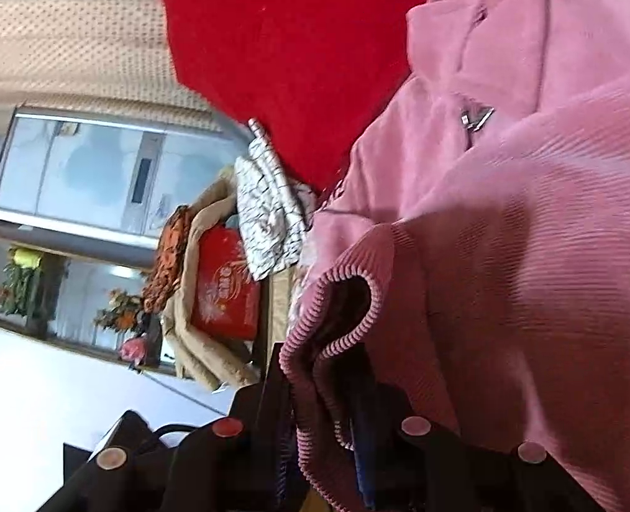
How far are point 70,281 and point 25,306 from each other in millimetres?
282

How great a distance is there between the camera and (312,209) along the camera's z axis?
2.815 feet

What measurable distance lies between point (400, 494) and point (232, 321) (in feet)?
3.145

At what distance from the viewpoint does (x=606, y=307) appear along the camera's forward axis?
80mm

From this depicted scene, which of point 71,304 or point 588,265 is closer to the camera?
point 588,265

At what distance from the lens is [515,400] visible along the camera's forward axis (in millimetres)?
105

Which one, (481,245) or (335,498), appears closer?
(335,498)

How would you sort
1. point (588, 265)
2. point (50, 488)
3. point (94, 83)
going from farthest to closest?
point (50, 488)
point (94, 83)
point (588, 265)

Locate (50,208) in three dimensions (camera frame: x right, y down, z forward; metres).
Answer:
(-1.044, -0.185, 1.239)

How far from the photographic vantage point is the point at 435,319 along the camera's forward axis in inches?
5.56

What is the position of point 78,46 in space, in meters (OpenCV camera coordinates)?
(-0.765, -0.677, 0.923)

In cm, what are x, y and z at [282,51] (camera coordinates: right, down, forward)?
(-5.1, -32.2, 53.9)

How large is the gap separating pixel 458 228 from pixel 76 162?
1.539 meters

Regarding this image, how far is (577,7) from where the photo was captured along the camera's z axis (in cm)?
9.6

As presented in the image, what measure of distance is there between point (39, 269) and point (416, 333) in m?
1.925

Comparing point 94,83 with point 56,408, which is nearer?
point 94,83

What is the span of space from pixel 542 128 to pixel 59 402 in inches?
77.27

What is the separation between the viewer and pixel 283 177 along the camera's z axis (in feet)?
2.757

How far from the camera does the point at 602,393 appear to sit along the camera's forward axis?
0.078 m

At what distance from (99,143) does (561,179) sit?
5.095 ft

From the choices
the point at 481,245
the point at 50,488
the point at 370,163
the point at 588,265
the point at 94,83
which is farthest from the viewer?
the point at 50,488

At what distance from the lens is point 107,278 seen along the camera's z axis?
5.456 ft

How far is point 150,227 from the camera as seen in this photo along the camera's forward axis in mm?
1328
